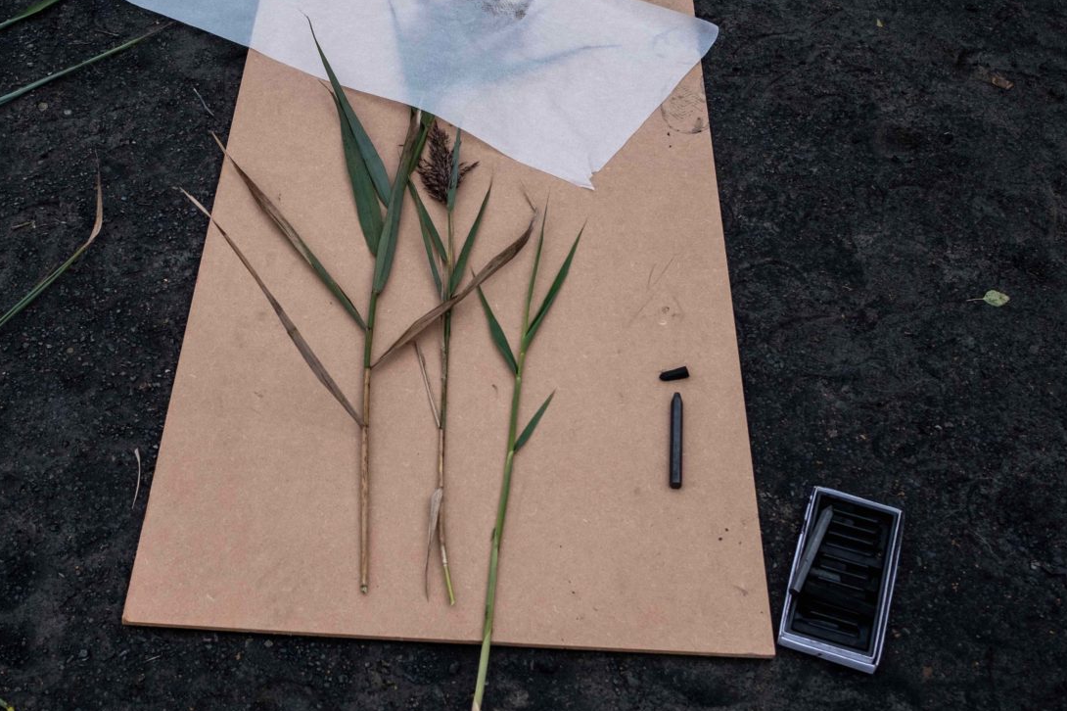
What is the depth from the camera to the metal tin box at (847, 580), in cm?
127.9
